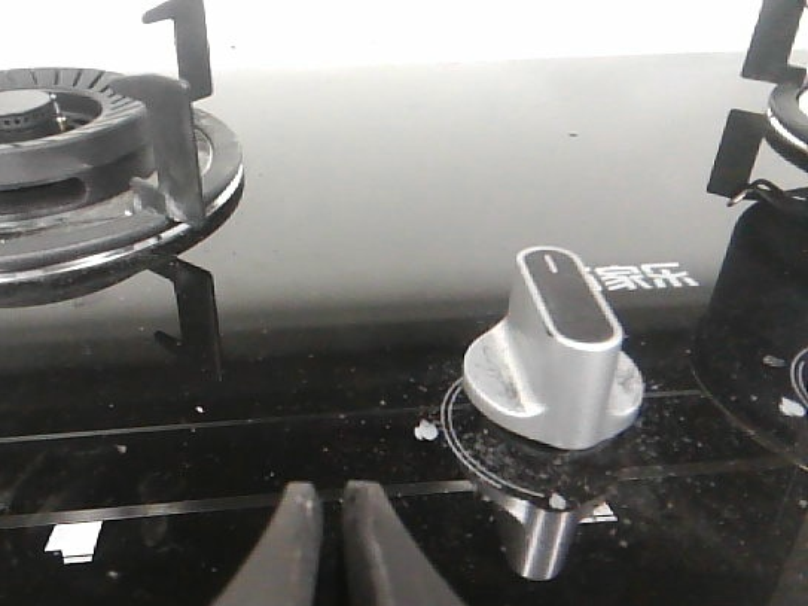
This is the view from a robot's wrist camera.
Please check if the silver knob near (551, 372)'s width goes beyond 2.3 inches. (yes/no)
No.
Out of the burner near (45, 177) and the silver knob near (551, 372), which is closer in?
silver knob
